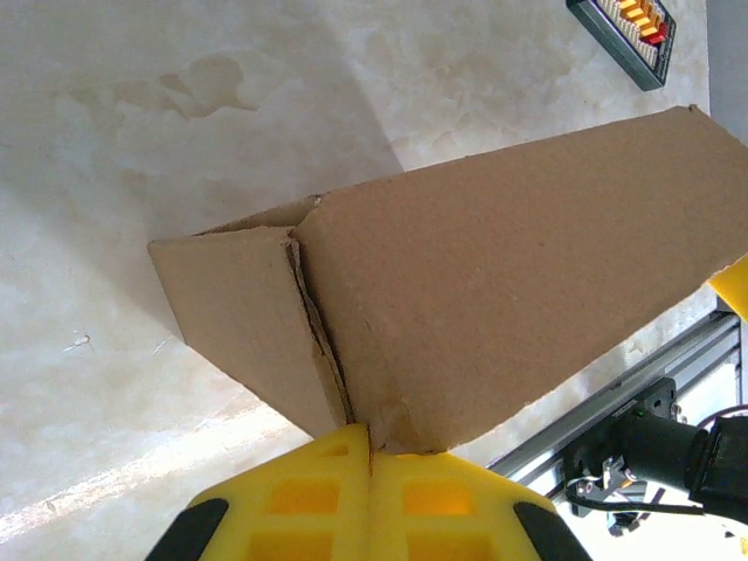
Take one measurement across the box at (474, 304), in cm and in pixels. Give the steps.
Actual size ≈ 5.2 cm
Edges: (440, 165), (503, 419)
Apparent size = √((503 − 440)² + (419 − 165)²) = 262 px
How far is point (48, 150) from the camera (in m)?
0.183
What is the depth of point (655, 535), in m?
0.524
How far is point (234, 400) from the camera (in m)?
0.232
